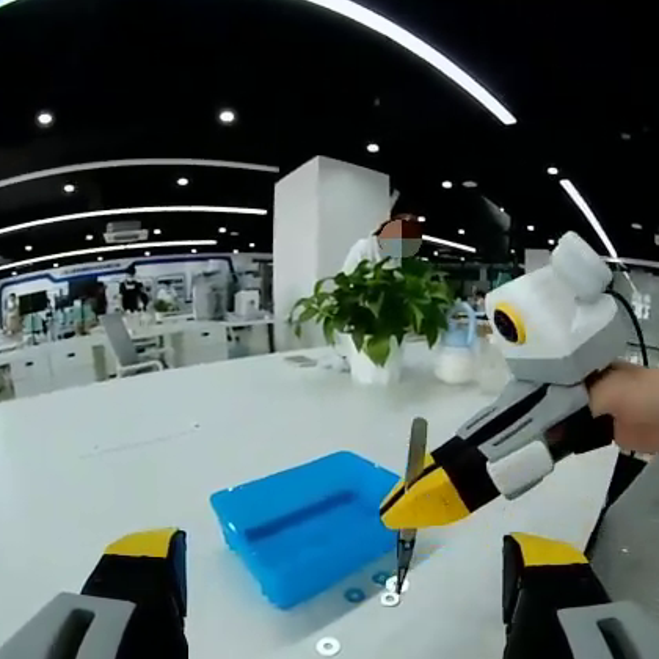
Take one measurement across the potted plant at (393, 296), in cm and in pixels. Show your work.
Physical span ≈ 30.7 cm
Edge pixels: (341, 345), (428, 264)
Apparent span = √((428 - 341)² + (345 - 264)²) = 119 px
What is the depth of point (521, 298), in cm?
15.8
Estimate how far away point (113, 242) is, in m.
3.992
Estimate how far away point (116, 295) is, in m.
4.123
